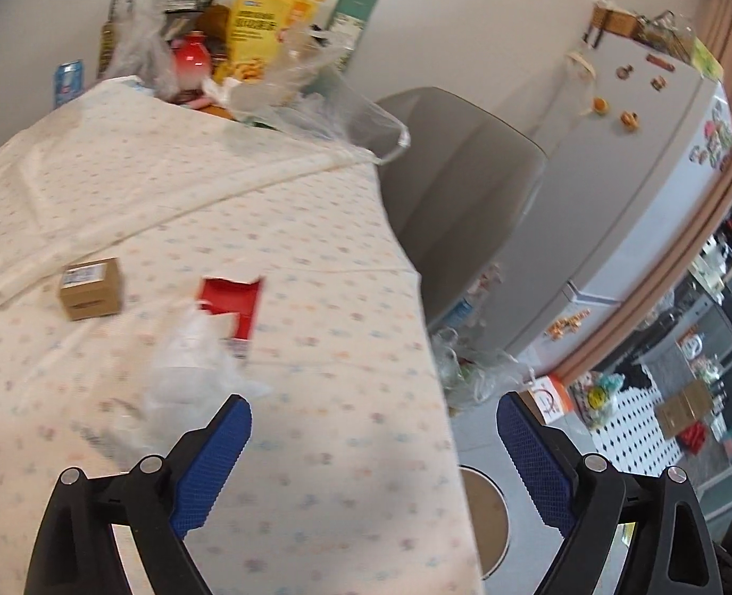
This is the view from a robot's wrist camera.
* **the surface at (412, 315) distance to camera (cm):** 29
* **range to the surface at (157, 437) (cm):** 15
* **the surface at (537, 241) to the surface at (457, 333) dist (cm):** 43
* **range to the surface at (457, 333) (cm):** 111
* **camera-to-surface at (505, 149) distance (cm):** 58
